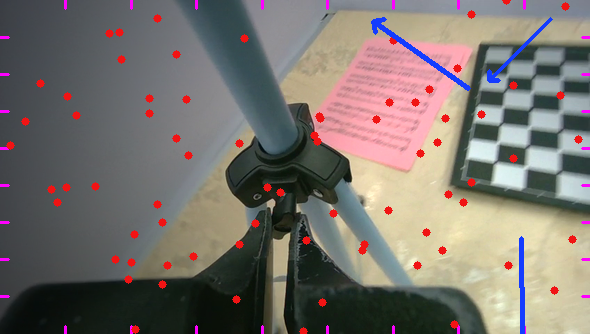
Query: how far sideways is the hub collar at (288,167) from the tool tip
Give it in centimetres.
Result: Right: 0.3cm
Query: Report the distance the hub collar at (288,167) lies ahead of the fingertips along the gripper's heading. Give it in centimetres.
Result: 1.4cm
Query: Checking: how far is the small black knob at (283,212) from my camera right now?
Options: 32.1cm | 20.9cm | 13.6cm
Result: 13.6cm
